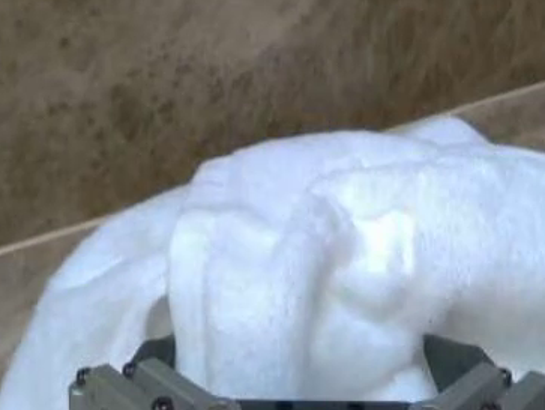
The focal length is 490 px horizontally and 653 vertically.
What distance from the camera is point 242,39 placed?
0.32m

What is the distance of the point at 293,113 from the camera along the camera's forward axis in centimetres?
36.3

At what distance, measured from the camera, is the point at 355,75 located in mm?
374

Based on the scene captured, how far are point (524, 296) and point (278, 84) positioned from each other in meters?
0.21

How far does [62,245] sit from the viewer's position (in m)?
0.32

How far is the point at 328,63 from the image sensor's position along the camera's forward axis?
358mm

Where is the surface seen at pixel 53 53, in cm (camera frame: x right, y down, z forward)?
(-12.2, -6.4, 27.4)

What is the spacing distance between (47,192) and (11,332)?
0.214 feet

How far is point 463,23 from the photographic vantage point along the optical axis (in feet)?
1.32

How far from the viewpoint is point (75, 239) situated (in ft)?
1.06

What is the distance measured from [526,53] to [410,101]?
0.455 feet

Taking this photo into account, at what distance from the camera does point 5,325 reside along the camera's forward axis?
0.930 ft

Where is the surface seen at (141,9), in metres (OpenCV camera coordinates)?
(-0.076, -0.086, 0.285)

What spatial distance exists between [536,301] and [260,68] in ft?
0.69

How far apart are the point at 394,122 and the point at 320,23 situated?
0.11 metres

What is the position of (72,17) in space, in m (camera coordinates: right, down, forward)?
(-0.110, -0.078, 0.270)

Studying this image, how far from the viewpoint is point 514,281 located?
0.18m

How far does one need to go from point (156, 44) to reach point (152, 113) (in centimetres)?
3.4
